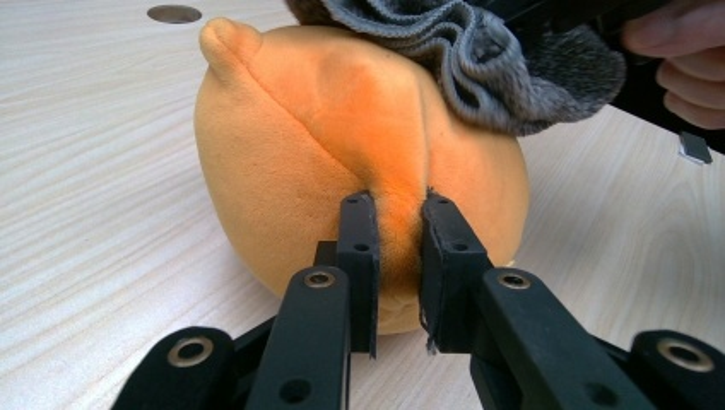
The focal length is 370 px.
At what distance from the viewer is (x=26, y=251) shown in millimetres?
165

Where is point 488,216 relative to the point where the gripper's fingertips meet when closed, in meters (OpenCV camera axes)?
(0.031, -0.004, 0.005)

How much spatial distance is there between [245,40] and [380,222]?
0.214 feet

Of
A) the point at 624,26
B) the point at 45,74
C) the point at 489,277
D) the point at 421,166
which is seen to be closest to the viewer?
the point at 489,277

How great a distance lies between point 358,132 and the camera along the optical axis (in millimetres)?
97

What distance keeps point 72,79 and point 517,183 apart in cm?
30.3

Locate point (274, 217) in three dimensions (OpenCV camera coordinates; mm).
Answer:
(-25, 4, 106)

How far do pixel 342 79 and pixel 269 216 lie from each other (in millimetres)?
43

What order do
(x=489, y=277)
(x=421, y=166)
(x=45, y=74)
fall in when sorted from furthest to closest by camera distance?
1. (x=45, y=74)
2. (x=421, y=166)
3. (x=489, y=277)

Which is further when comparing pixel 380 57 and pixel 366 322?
pixel 380 57

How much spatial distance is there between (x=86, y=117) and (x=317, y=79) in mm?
212

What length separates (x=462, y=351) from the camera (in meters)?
0.081

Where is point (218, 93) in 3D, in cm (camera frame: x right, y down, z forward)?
(-4.3, -3.3, 10.9)

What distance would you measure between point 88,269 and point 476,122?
0.176 m

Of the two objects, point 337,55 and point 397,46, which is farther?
point 397,46

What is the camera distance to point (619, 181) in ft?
0.933

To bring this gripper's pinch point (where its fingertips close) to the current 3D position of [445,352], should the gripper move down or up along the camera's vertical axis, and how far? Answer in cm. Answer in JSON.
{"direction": "down", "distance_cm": 2.5}

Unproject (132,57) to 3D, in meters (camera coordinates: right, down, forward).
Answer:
(-0.185, -0.119, 0.296)

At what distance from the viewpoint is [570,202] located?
0.839ft

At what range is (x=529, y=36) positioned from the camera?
0.146 meters

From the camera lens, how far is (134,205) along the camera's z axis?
0.193 m

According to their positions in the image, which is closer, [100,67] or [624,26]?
[624,26]

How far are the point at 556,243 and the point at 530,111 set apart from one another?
116 mm

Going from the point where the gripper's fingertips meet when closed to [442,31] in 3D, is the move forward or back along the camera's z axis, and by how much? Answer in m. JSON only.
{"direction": "forward", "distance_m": 0.019}

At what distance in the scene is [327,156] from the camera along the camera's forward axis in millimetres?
101

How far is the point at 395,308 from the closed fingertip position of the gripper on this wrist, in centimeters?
2.5

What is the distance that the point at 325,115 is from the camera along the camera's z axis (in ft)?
0.328
